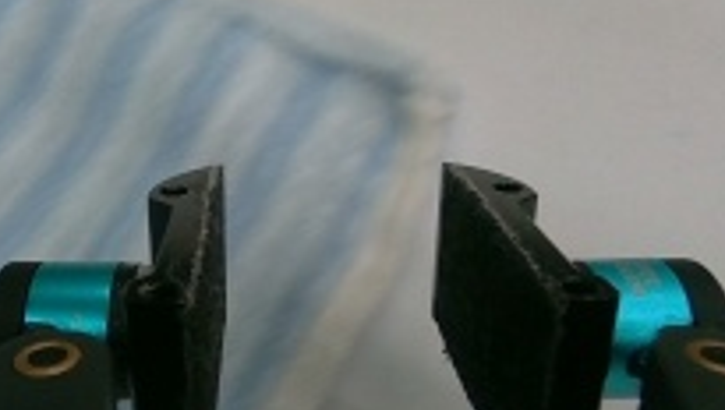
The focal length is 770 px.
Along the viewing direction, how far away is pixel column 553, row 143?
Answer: 15cm
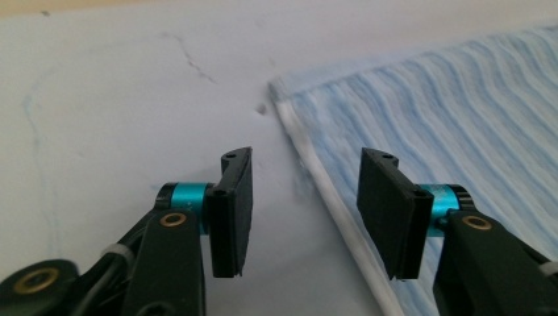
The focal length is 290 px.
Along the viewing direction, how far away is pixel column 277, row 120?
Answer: 14cm
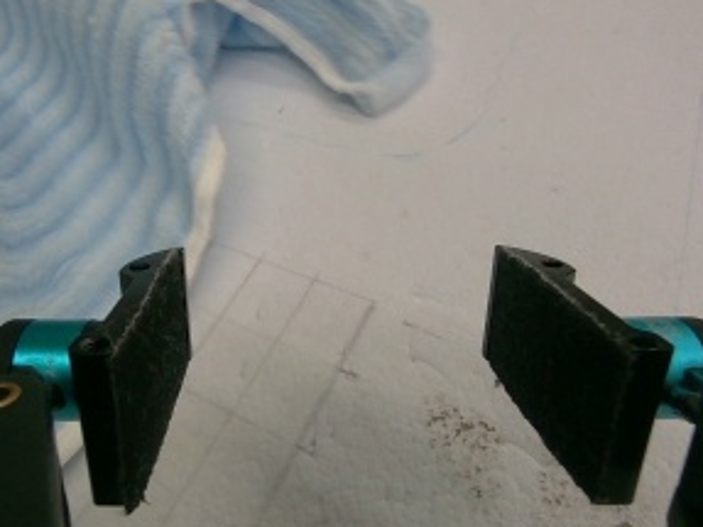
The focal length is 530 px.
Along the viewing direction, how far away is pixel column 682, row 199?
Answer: 18cm
